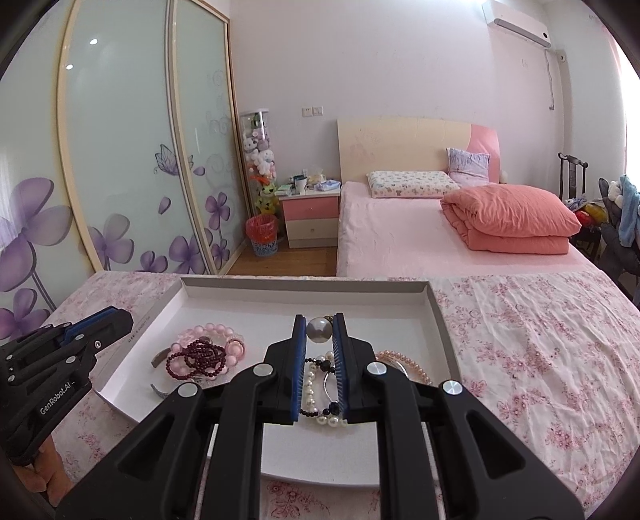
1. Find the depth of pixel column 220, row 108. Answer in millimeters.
1611 mm
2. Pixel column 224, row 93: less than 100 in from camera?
yep
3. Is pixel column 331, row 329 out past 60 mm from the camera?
yep
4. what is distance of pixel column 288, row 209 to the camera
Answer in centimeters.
189.3 cm
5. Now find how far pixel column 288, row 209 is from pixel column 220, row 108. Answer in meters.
1.045 m
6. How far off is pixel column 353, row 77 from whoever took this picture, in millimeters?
1624 mm
